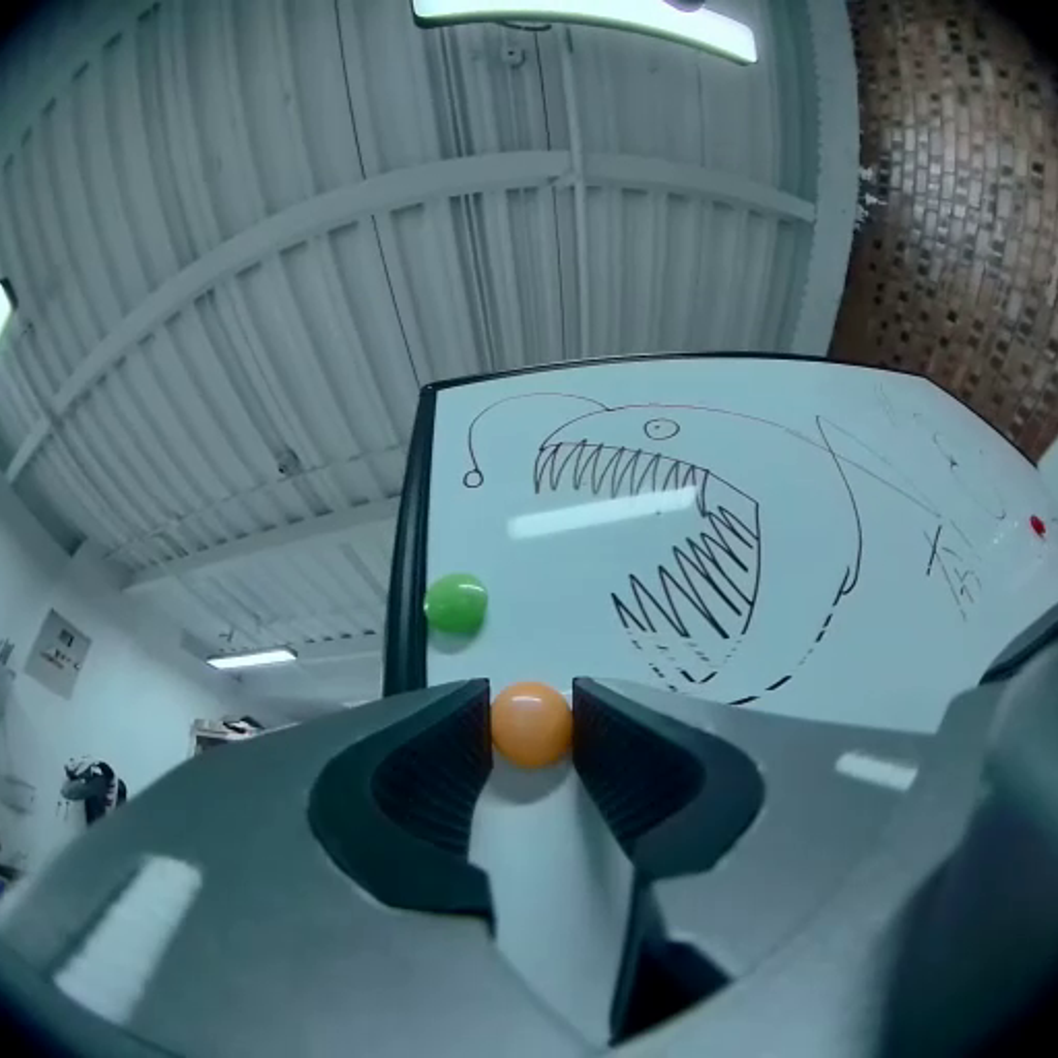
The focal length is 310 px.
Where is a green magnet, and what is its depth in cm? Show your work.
Location: (459, 606)
Endpoints: (424, 606), (486, 606)
Span in pixels = 486 - 424 = 62 px
Physical span ≈ 2.8 cm
Distance = focal length * physical span / span in pixels = 310 * 2.8 / 62 = 14.0 cm
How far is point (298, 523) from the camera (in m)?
1.84
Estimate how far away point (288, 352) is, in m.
1.14
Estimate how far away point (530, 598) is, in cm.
14.2
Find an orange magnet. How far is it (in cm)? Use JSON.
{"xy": [534, 724], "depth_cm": 9.8}
